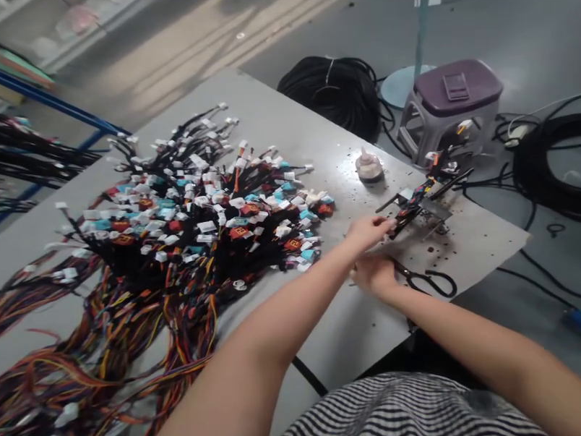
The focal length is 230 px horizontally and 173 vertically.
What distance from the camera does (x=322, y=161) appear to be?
64.1cm

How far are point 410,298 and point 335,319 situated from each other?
0.23m

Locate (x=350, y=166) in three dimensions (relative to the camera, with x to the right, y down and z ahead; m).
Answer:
(0.159, -0.187, 0.598)

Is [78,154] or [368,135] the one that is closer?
[368,135]

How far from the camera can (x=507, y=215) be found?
3.062ft

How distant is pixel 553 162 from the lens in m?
0.88

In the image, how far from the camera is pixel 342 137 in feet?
2.06

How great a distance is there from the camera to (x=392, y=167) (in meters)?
0.54

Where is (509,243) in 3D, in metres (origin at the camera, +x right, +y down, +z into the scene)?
(0.457, 0.073, 0.388)

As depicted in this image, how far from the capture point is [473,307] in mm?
887

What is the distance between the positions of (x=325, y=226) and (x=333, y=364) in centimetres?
40.2

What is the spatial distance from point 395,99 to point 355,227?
154.7 cm

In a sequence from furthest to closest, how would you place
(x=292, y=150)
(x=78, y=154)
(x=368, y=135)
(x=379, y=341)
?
(x=78, y=154) → (x=368, y=135) → (x=292, y=150) → (x=379, y=341)

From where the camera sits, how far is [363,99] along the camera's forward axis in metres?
1.22

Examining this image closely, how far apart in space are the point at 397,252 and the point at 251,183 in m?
0.42

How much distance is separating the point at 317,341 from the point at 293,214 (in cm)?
38.9

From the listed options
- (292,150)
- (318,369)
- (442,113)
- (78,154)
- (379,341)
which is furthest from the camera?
(78,154)

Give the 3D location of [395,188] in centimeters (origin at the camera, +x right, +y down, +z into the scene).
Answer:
(25.6, -9.8, 52.3)

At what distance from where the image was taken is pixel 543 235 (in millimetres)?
865

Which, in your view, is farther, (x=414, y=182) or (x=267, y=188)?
(x=267, y=188)

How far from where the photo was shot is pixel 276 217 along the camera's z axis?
571 mm

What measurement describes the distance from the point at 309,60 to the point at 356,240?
1.75 meters
